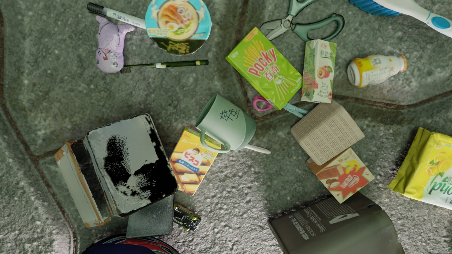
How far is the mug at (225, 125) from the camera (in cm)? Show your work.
Opposite edges: (203, 108), (250, 141)
Real span ≈ 11.7 cm
Span in pixels = √((250 − 203)² + (141 − 108)²) = 57 px
Focal length ≈ 320 px
Distance from the camera = focal length × real span ÷ span in pixels = 320 × 11.7 ÷ 57 = 65.7 cm
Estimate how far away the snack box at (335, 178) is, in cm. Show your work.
Opposite edges: (309, 158), (343, 202)
Real span ≈ 12.2 cm
Span in pixels = √((343 − 309)² + (202 − 158)²) = 56 px
Distance from the camera = focal length × real span ÷ span in pixels = 320 × 12.2 ÷ 56 = 69.7 cm
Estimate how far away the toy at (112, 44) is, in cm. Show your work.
Opposite edges: (107, 18), (107, 73)
Real span ≈ 10.9 cm
Span in pixels = 73 − 18 = 55 px
Distance from the camera = focal length × real span ÷ span in pixels = 320 × 10.9 ÷ 55 = 63.4 cm
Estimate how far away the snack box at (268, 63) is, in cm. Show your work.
Opposite edges: (239, 42), (293, 95)
Real span ≈ 15.6 cm
Span in pixels = √((293 − 239)² + (95 − 42)²) = 76 px
Distance from the camera = focal length × real span ÷ span in pixels = 320 × 15.6 ÷ 76 = 65.7 cm
